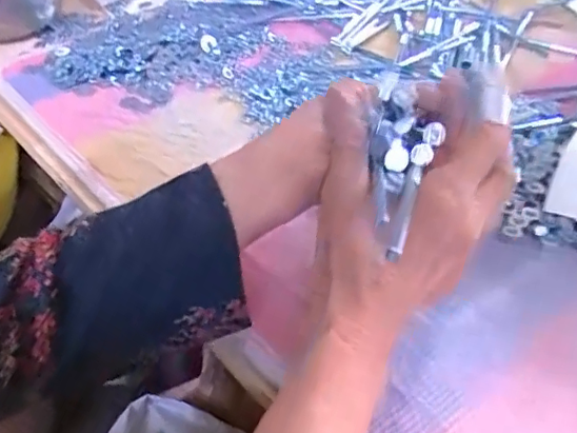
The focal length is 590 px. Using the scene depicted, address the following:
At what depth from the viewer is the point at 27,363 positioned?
0.303 metres

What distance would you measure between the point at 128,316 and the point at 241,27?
47.9cm

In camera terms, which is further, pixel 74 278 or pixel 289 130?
pixel 289 130

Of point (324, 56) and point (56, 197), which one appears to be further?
point (56, 197)

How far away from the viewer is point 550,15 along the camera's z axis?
0.764 m

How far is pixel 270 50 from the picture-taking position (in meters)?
0.666

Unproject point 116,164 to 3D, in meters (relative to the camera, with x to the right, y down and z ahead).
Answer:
(-0.151, -0.045, 0.509)

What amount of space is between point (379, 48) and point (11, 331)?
522 millimetres

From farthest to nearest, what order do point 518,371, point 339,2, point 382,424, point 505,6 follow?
point 505,6 → point 339,2 → point 518,371 → point 382,424

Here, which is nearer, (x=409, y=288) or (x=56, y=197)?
(x=409, y=288)

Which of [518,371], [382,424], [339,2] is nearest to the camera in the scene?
[382,424]

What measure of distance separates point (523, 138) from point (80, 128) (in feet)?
1.301

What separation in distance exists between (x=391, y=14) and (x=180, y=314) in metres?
0.541

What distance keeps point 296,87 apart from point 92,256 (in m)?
0.340

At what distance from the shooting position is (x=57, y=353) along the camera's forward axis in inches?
11.98

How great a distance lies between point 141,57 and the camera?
64.1cm

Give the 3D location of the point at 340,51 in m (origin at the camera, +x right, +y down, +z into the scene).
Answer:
(0.056, -0.183, 0.670)

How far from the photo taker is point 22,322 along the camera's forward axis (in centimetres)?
29.6

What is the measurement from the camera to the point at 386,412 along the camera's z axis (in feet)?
1.102

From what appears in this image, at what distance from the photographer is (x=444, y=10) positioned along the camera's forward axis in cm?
73.8

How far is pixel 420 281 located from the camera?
29.7 cm

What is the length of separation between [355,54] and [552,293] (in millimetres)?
350

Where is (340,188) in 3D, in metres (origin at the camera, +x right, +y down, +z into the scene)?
(0.026, -0.015, 0.311)
